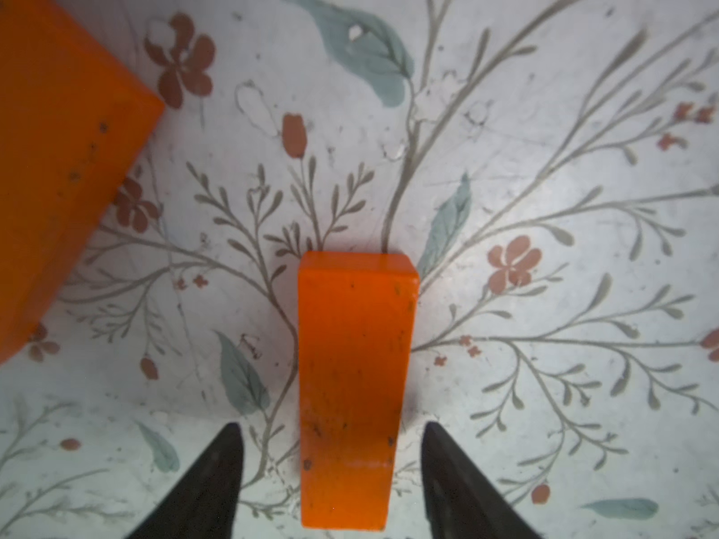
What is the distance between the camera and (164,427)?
9.7 cm

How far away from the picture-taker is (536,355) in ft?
0.30

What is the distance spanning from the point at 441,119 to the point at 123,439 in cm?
13.5

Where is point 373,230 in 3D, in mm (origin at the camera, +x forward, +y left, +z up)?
(77, -3, 9)

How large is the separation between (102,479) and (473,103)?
0.544ft

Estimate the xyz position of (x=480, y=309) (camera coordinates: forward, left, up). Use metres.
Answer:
(0.086, -0.033, -0.010)

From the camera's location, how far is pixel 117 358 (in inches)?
3.40

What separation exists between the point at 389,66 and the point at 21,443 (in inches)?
6.45

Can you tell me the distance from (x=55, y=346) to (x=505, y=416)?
0.14 meters

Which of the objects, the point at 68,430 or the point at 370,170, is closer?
the point at 370,170

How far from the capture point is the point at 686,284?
0.282ft

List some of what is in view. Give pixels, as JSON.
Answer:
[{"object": "small orange bar", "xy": [356, 387]}]

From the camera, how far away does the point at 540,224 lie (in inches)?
3.08

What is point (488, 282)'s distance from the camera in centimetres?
8.3

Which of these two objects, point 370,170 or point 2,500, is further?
point 2,500

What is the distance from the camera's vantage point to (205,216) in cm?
7.3

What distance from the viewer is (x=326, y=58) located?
63 millimetres

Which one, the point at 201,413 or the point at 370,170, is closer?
the point at 370,170
